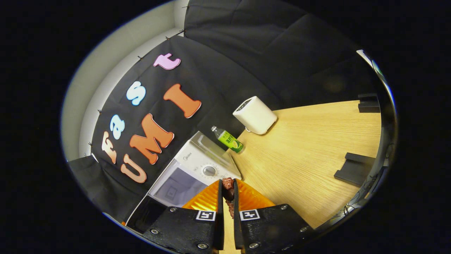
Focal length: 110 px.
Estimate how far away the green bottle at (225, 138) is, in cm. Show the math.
Actual span ≈ 19.3 cm
Edges: (211, 127), (241, 150)
Apparent span = √((241 − 211)² + (150 − 127)²) = 38 px
Distance from the camera = focal length × actual span ÷ apparent span = 110 × 19.3 ÷ 38 = 55.9 cm
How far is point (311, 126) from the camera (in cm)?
26.4
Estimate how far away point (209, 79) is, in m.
0.785
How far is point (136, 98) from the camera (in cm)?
69.9
